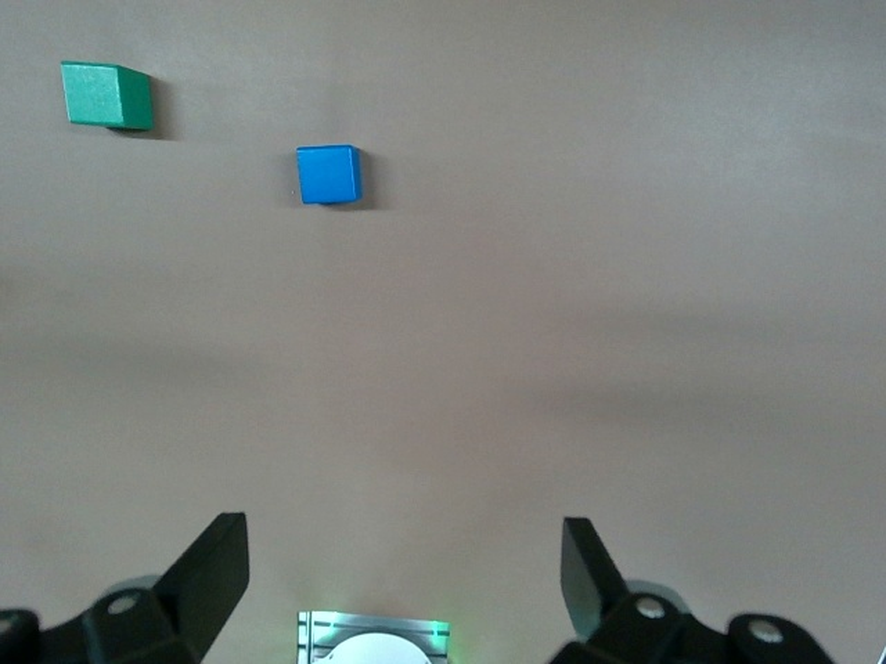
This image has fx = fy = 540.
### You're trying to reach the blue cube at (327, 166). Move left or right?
left

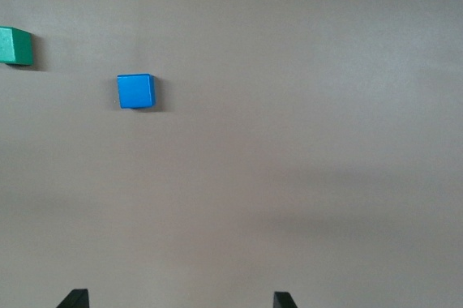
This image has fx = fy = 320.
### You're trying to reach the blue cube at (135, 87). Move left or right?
left

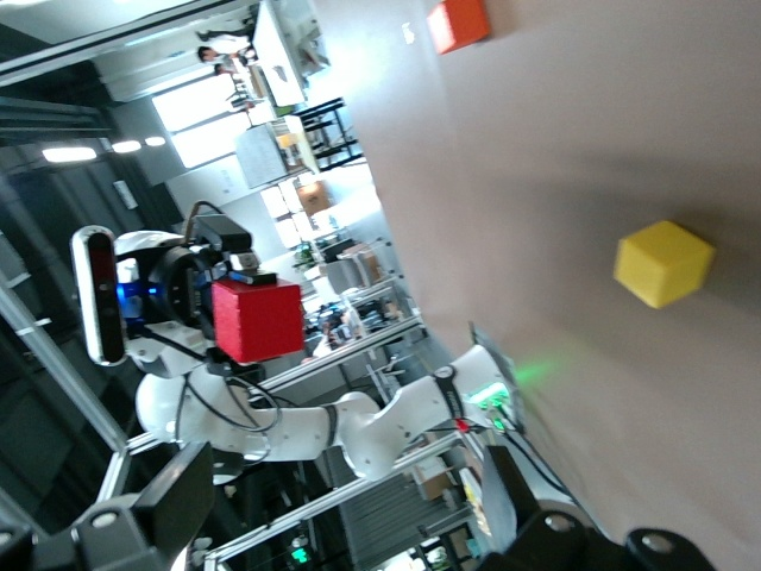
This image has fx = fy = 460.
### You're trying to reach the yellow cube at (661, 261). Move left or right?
right

